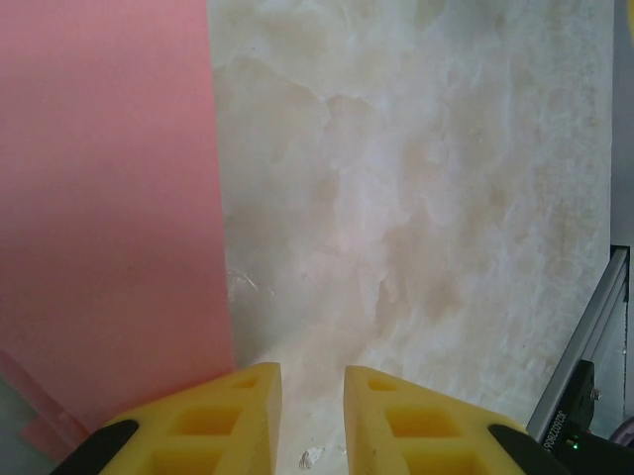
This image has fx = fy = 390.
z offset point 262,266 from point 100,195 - 2.9 cm.
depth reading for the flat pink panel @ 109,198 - 7.4 cm.
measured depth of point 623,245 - 50.2 cm.
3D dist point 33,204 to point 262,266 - 5.2 cm.
